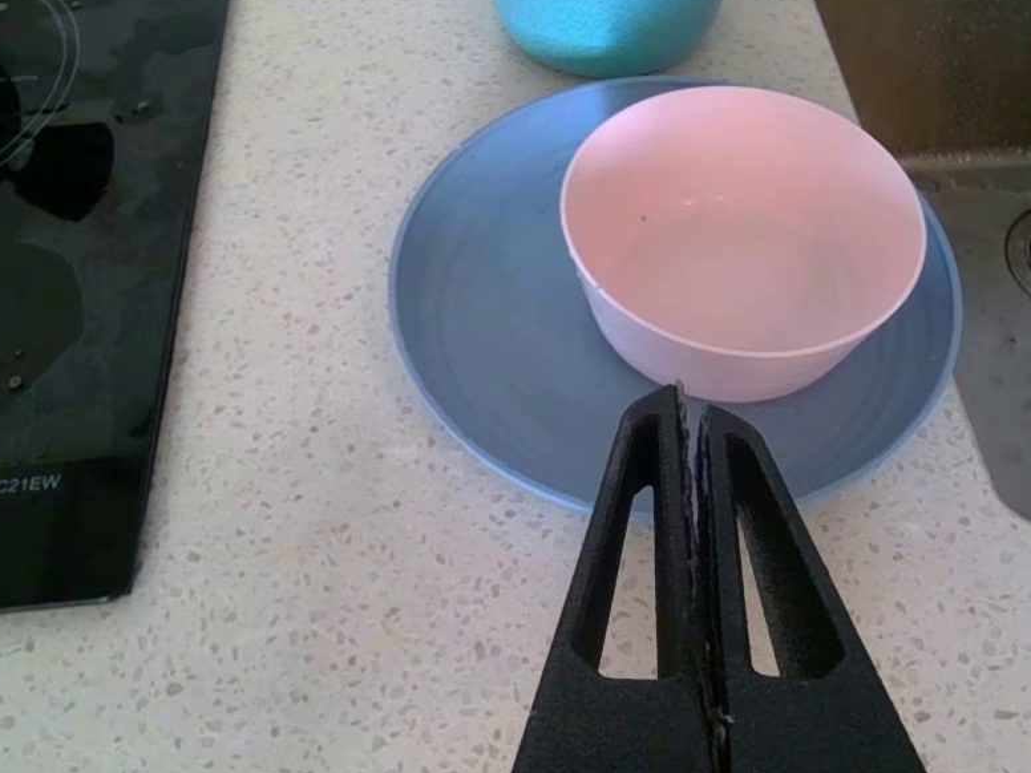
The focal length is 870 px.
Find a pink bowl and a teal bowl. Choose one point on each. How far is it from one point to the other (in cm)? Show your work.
Pink bowl: at (739, 203), depth ≈ 33.0 cm
Teal bowl: at (610, 24), depth ≈ 35.7 cm
Difference across the image ≈ 9.6 cm
Depth difference = 35.7 − 33.0 = 2.7 cm
Straight-line distance = √(difference across the image² + depth difference²) = √(9.6² + 2.7²) = 10.0 cm
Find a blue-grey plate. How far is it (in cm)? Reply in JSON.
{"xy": [521, 376], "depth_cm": 30.1}
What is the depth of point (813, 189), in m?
0.317
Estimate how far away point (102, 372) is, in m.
0.311
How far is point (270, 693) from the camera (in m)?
0.263
